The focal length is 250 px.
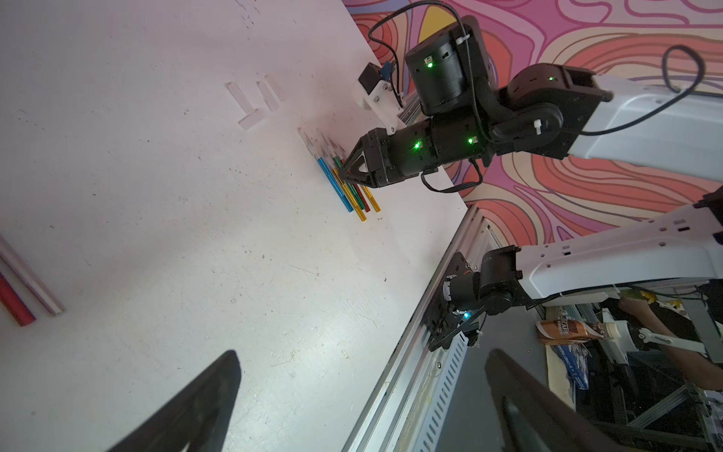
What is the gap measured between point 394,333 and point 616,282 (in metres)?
0.291

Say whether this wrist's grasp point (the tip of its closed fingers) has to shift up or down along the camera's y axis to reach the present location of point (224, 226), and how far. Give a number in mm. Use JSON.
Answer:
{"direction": "up", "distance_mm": 47}

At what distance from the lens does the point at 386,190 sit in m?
0.484

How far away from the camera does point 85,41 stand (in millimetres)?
257

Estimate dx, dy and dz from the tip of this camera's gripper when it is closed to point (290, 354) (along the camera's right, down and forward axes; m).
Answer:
(-0.082, 0.089, 0.190)

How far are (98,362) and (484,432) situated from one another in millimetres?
538

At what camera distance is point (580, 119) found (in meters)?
0.223

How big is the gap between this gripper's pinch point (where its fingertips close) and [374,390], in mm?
291

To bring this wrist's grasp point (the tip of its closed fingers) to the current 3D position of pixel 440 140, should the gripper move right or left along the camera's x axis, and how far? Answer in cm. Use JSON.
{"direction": "right", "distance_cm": 8.9}

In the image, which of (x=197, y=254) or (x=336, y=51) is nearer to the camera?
(x=197, y=254)

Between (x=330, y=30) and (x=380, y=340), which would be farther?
(x=330, y=30)

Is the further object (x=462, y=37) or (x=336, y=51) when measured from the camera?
(x=336, y=51)

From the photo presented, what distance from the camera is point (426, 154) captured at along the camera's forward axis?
0.995 feet

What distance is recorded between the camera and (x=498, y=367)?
0.287ft

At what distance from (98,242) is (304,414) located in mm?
252

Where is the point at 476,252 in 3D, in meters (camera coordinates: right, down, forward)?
(0.281, 0.069, 0.621)

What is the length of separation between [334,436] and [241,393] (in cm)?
11.9

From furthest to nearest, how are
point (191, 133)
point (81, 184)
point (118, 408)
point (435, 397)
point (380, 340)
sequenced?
point (435, 397) → point (380, 340) → point (191, 133) → point (81, 184) → point (118, 408)

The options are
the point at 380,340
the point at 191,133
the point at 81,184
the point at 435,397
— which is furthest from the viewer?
the point at 435,397

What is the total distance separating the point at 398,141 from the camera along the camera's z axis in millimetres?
320

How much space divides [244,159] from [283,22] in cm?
29.3

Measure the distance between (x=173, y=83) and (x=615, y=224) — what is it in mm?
842

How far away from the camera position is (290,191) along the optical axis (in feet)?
1.156

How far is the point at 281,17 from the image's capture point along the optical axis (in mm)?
454

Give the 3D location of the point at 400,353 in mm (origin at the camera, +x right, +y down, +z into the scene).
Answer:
(58, 186, 383)

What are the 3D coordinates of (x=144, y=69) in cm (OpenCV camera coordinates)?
(-24.6, -16.2, 28.4)

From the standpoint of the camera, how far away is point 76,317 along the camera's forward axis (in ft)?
0.644
